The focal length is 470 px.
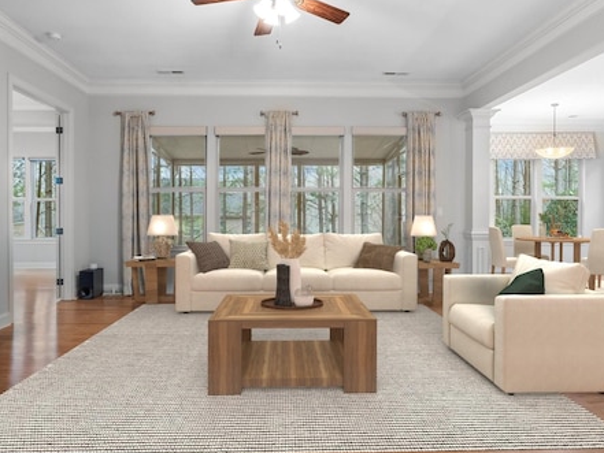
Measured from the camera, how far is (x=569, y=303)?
9.45ft

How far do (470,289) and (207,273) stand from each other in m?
2.82

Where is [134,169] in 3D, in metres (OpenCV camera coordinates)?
(-2.33, -0.80, 6.42)

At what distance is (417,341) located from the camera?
160 inches

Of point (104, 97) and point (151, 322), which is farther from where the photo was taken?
point (104, 97)

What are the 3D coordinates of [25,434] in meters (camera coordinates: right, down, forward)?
(-1.37, 1.03, 2.27)

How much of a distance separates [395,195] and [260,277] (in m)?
2.70

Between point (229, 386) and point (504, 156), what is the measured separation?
7649 mm

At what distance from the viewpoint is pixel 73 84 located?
5966 millimetres

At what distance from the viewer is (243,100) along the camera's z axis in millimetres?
6561

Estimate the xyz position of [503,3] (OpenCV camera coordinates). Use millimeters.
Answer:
(1739, -1936, 4132)

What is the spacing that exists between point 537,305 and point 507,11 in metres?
2.84

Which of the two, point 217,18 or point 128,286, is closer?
point 217,18

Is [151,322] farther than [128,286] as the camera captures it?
No

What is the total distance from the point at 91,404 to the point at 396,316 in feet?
10.7

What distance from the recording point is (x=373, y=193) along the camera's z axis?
6.87 meters

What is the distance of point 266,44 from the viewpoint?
504 centimetres

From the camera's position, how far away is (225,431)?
7.68 ft

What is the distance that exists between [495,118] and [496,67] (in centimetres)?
315

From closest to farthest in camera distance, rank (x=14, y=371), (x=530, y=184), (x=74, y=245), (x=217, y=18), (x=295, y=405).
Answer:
(x=295, y=405) → (x=14, y=371) → (x=217, y=18) → (x=74, y=245) → (x=530, y=184)

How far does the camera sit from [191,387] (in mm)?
2916

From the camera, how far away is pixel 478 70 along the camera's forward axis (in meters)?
6.01

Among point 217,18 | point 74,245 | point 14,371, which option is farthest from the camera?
point 74,245
